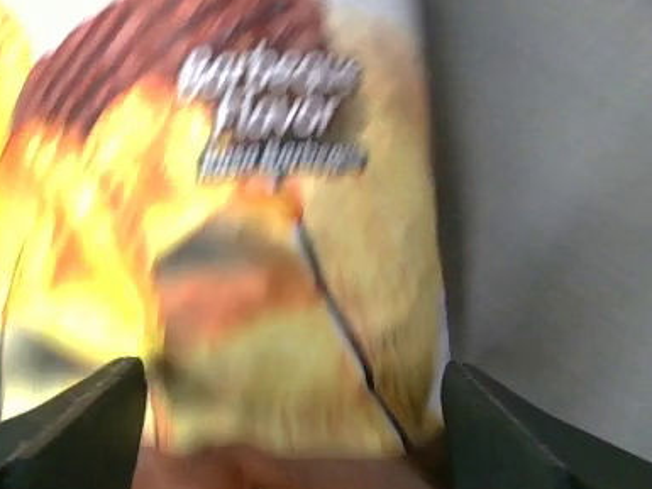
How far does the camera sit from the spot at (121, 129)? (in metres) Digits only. 0.147
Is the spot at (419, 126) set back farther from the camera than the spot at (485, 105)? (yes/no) no
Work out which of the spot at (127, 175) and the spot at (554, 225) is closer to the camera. spot at (127, 175)
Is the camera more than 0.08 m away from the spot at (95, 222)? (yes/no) yes
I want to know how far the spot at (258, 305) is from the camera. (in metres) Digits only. 0.144
